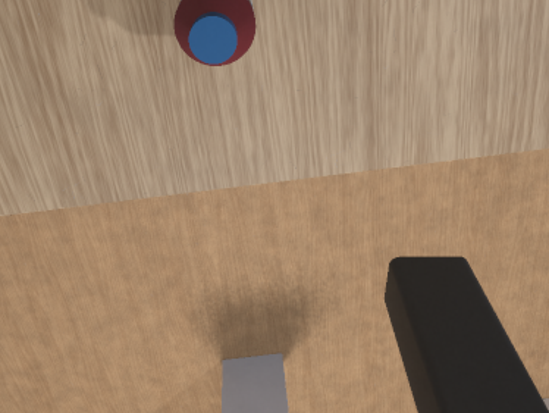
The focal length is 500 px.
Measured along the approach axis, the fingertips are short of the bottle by 238 millimetres.
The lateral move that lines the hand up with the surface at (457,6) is 192 millimetres to the right.
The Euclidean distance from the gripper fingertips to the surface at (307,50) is 379 millimetres.
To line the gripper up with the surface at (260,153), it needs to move 24 millimetres to the right.
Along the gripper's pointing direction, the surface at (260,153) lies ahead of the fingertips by 359 millimetres.
